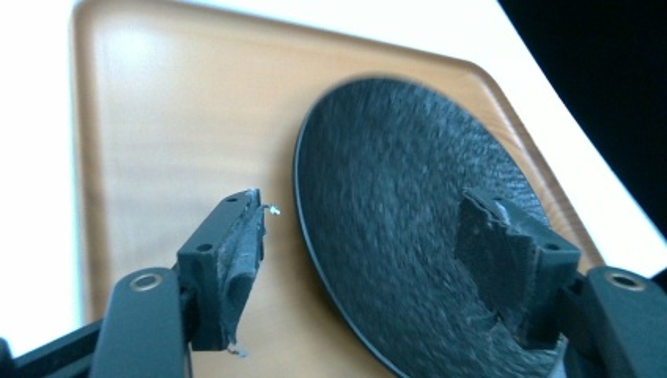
> What's the z-distance of the round dark grey rough-textured plate located at column 408, row 213 from the camera?
approx. 0.211 m
> Is the camera closer to the spot at pixel column 169, row 238 than to the spot at pixel column 296, row 60? (yes/no)
yes
> Find the distance between the spot at pixel column 198, row 248 and the camera.
approx. 0.070 m
> What depth does the camera see the spot at pixel column 175, row 41 at?
approx. 0.199 m
> please estimate depth for the spot at pixel column 331, row 106
approx. 0.202 m
